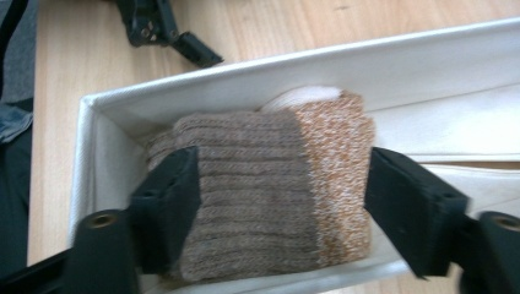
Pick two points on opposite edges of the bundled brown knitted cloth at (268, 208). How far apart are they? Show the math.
True size ≈ 8.4 cm
Endpoints: (257, 113), (277, 273)
Size in pixels = √((277 - 257)² + (273 - 113)²) = 161 px
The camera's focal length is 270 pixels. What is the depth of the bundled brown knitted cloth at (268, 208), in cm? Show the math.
Depth = focal length × true size / size in pixels = 270 × 8.4 / 161 = 14.1 cm
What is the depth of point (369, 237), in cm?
13.2
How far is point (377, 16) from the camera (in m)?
0.272
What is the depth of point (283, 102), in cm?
16.3
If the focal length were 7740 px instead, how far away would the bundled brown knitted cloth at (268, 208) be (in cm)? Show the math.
Depth = focal length × true size / size in pixels = 7740 × 8.4 / 161 = 403.8 cm
